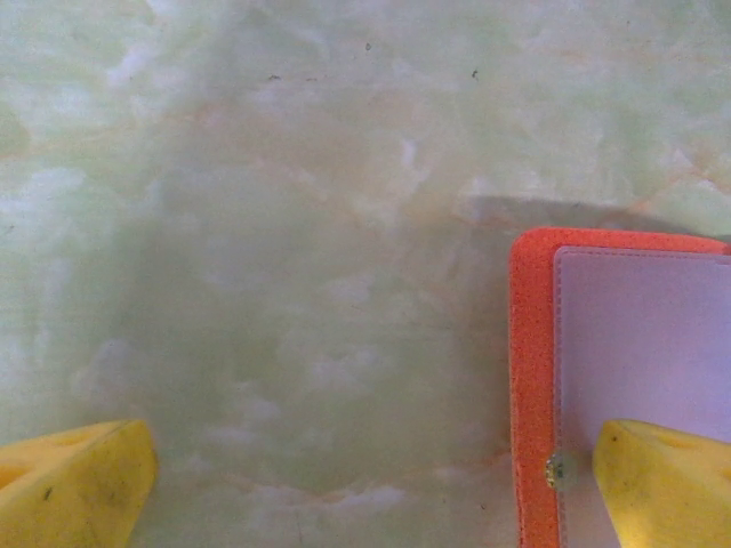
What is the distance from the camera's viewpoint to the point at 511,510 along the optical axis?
0.359 ft

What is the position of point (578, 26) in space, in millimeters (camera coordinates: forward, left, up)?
(123, -59, 69)

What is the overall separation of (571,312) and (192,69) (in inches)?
4.03

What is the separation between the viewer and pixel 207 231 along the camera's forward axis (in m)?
0.100

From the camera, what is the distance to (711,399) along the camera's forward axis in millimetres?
109

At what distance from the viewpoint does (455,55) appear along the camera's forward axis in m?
0.115

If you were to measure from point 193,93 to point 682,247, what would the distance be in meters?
0.121

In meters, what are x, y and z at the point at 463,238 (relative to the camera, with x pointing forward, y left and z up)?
(0.112, -0.024, 0.009)

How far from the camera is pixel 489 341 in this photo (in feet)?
0.366

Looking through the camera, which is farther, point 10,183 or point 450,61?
point 450,61

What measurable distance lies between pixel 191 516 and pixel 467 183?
10.0cm

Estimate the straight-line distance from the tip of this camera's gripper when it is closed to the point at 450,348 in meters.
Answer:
0.027

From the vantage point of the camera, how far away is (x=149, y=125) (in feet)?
0.326

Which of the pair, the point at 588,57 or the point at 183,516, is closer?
the point at 183,516

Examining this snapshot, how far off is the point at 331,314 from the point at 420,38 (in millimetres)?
74

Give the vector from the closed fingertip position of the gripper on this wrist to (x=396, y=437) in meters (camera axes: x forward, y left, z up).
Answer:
(0.010, -0.006, -0.009)

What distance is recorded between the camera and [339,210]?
0.106 metres

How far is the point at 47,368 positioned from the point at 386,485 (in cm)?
7.8

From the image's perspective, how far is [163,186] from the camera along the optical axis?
99mm

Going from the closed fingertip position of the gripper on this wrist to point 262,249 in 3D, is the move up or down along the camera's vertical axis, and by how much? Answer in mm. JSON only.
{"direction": "up", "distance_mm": 35}

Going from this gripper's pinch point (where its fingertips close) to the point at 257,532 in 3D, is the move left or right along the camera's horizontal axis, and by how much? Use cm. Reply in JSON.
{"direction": "left", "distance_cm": 2.5}

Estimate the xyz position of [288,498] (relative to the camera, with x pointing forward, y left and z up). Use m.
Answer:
(0.099, 0.017, -0.050)

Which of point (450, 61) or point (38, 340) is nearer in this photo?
point (38, 340)

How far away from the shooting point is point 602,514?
0.101 metres

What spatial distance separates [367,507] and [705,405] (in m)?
0.085
